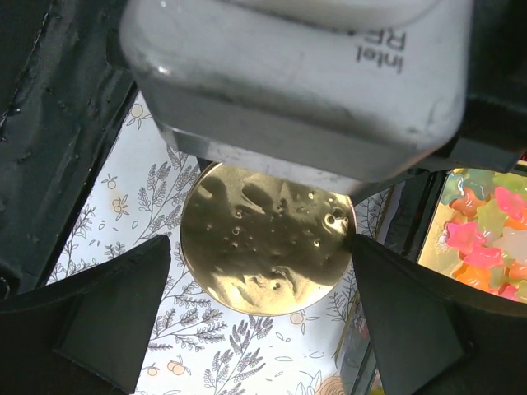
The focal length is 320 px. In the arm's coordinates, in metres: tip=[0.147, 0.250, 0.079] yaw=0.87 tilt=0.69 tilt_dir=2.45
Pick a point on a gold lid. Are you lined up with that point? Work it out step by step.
Gold lid: pixel (266, 238)
Spot straight below the gripper: (260, 242)
Error right in the picture ≈ 0.002 m
Error up in the picture ≈ 0.003 m
Picture right, in the arm's axes = (cos(yaw), sin(yaw)) = (cos(0.87), sin(0.87)) = (0.645, 0.764)
Picture up, in the arm's axes = (-sin(yaw), cos(yaw)) = (-0.764, 0.645)
Move = error right · picture right + error up · picture up = 0.002 · (0.645, 0.764) + 0.003 · (-0.764, 0.645) = (-0.001, 0.003) m
Goal = tip + move = (0.147, 0.250) + (-0.001, 0.003) = (0.146, 0.253) m
Distance to move = √((-0.001)² + 0.003²) = 0.003 m
Lined up (within 0.02 m)? 0.003 < 0.02, so yes
